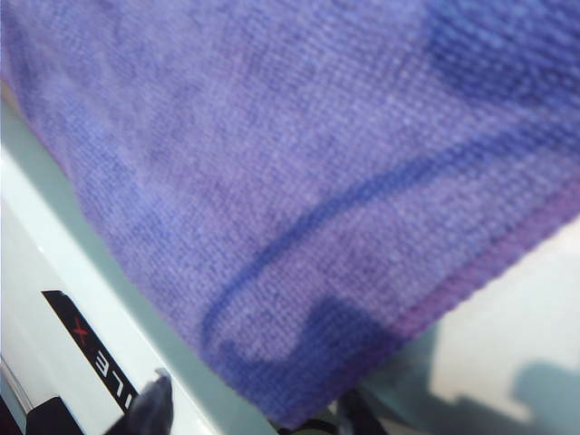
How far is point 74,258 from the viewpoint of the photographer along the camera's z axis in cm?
20.2

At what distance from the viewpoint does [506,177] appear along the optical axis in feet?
0.208

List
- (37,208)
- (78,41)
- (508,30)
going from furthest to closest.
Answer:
(37,208)
(78,41)
(508,30)

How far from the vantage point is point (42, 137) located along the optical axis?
0.152 metres

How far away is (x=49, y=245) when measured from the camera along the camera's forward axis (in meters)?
0.210

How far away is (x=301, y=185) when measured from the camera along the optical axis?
0.090 meters

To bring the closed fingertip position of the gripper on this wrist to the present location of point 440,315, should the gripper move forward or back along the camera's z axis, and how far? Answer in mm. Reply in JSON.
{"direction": "back", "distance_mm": 21}

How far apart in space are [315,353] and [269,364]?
1.4cm

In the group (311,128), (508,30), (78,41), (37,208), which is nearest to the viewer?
(508,30)

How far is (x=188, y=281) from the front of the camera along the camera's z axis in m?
0.116

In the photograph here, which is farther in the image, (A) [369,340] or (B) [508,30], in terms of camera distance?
(A) [369,340]

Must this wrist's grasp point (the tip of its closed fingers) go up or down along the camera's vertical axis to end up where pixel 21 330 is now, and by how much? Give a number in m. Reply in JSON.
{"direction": "down", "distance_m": 0.041}

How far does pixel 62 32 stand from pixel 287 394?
12.4 centimetres

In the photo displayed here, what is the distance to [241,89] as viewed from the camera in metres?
0.093

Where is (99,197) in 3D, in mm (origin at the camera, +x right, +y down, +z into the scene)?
(-64, -6, 136)

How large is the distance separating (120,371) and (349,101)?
180mm

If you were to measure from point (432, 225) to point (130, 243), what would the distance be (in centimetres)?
9.3

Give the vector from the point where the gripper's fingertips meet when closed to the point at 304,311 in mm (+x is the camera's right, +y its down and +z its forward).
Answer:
(11, -15, 0)

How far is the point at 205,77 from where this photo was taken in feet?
0.325

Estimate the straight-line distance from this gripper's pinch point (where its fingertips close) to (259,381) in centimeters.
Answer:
0.8

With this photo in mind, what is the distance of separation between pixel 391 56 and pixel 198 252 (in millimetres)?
72

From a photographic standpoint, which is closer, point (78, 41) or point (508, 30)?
point (508, 30)

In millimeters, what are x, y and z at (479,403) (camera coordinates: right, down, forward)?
(35, 36, 79)

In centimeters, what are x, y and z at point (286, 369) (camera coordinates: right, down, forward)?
(-0.2, 3.6, 9.8)

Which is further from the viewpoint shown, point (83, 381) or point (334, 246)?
point (83, 381)

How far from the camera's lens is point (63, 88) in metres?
0.138
